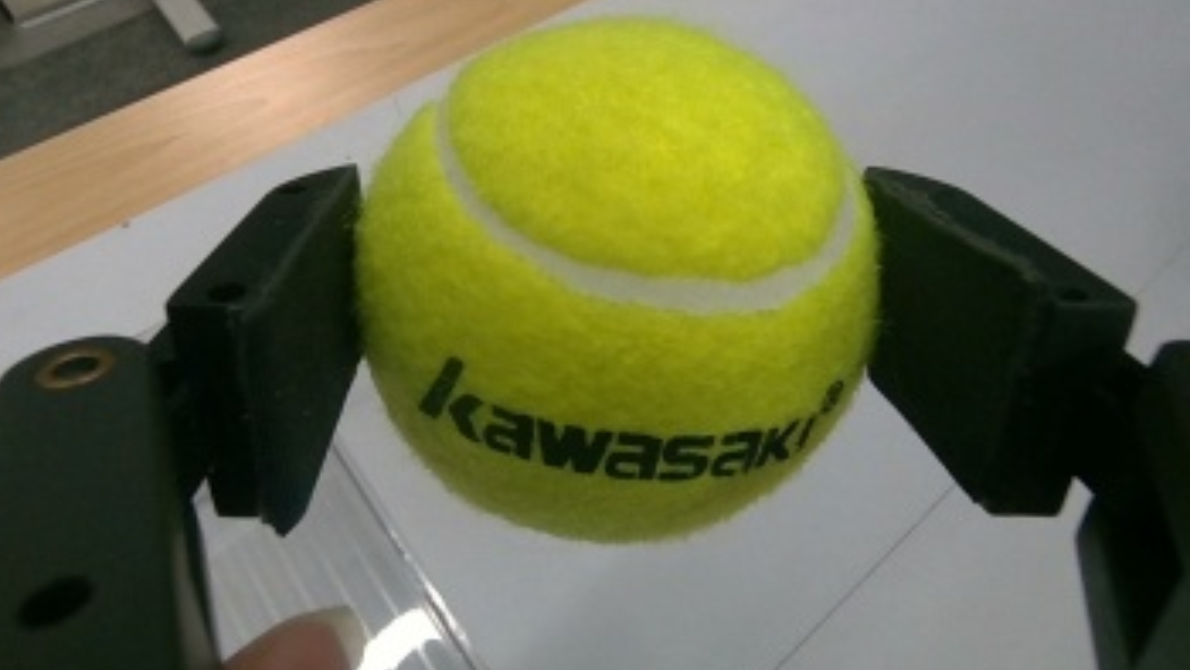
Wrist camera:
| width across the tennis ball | 2.7 inches |
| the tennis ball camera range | 3.2 inches |
